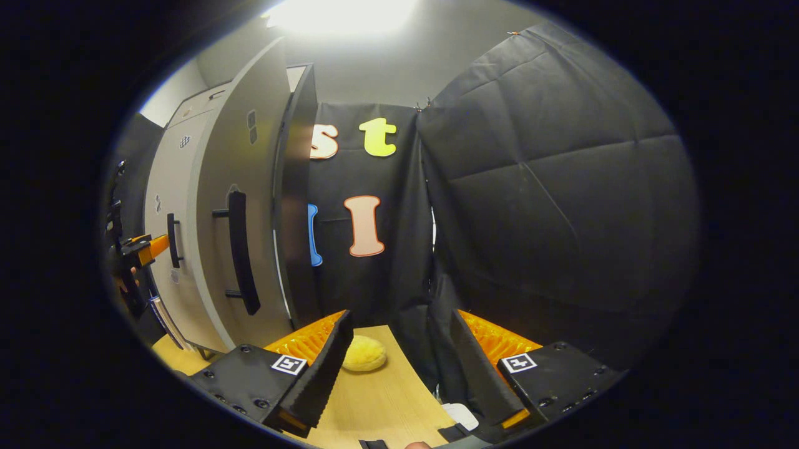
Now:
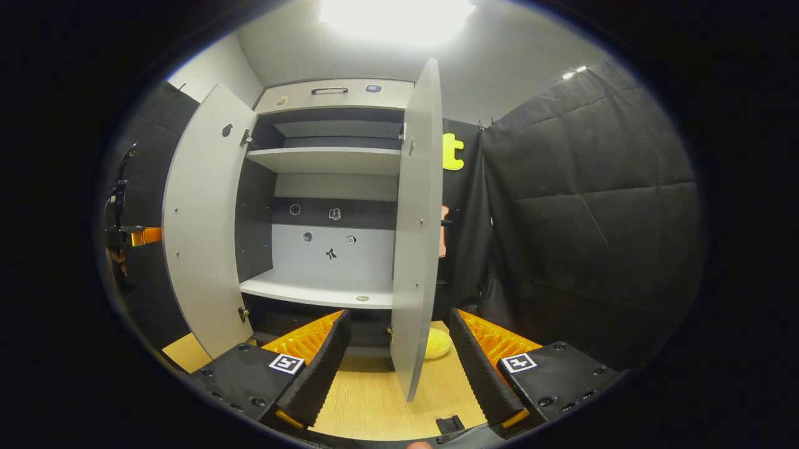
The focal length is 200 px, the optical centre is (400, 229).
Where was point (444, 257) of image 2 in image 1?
[381, 254]
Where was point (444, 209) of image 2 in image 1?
[373, 200]
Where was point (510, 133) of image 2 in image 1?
[444, 109]
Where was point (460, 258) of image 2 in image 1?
[400, 255]
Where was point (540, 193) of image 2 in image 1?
[477, 168]
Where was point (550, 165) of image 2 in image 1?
[487, 134]
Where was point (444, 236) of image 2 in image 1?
[377, 231]
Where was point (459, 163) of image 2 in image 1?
[391, 148]
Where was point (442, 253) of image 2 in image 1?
[378, 250]
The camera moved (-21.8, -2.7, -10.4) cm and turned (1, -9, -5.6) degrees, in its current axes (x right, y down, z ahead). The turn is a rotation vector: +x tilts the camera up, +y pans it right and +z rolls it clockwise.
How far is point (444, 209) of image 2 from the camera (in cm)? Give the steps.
In image 1: (373, 200)
Lens distortion: small
Without the rotation = (373, 200) rotated by (-1, 9, 5.6) degrees = (407, 203)
Disparity in x = 407 - 444 = -37 px
Pixels from centre = 407 - 400 = 7 px
Depth = (focal length · move right - pixels from centre · move ahead) / disparity = (200 · (-21.8) - 7 · (-10.4)) / (-37) = (-4360 - (-72.8)) / (-37) = -4287.2 / (-37) = 115.9 cm
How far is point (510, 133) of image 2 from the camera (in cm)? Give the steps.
In image 1: (444, 109)
Lens distortion: too large to triangulate
Depth by eye ≈ 91.8 cm
